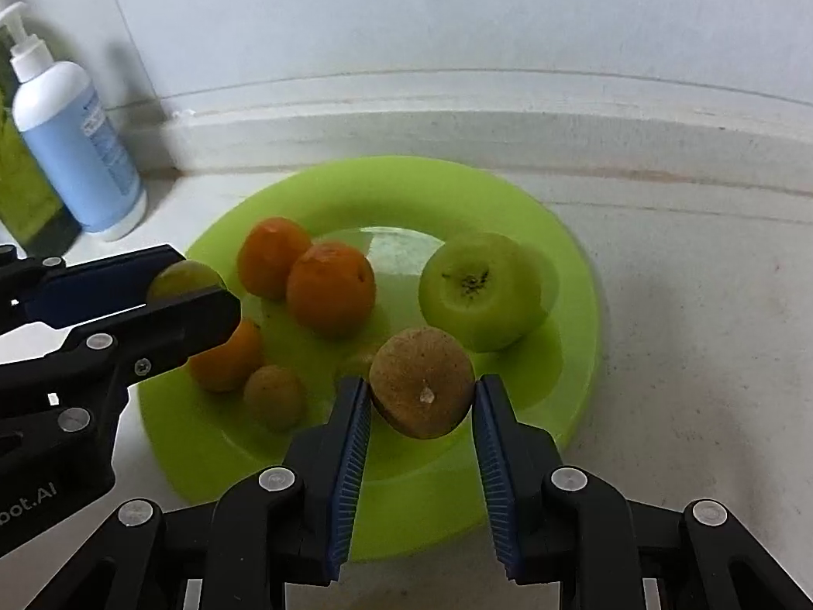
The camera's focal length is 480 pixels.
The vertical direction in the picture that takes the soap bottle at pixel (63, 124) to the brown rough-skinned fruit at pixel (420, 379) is down.
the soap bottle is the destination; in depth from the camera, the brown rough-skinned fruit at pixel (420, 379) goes farther
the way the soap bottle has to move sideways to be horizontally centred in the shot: right.
